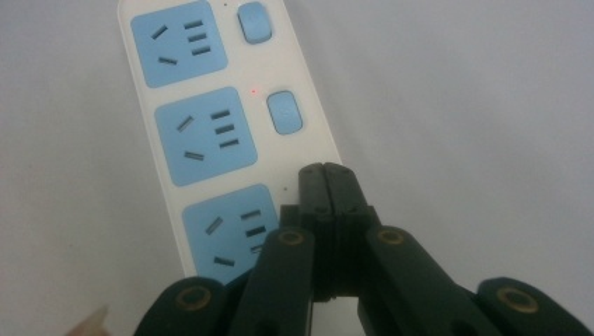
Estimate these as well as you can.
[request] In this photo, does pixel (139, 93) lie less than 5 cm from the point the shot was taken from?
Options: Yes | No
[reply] No
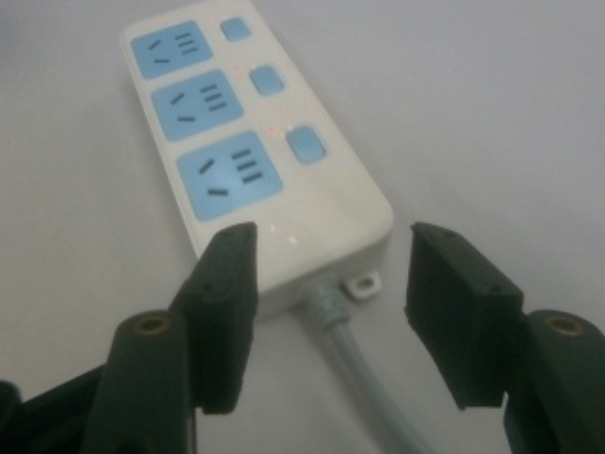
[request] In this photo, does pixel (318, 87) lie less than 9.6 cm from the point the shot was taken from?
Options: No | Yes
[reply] No
